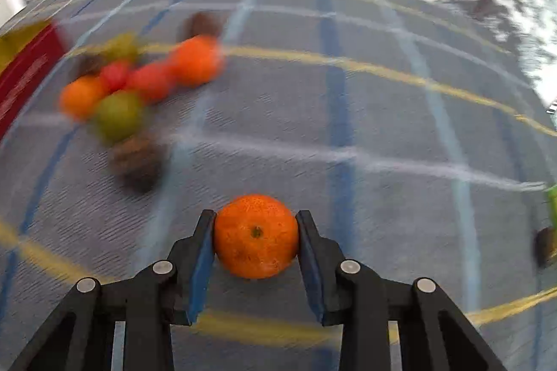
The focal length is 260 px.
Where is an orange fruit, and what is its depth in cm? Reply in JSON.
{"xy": [256, 238], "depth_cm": 9.5}
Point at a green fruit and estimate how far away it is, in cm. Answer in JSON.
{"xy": [119, 118], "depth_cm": 14.9}
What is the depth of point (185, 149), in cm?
16.9
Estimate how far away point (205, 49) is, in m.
0.19
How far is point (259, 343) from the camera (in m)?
0.10
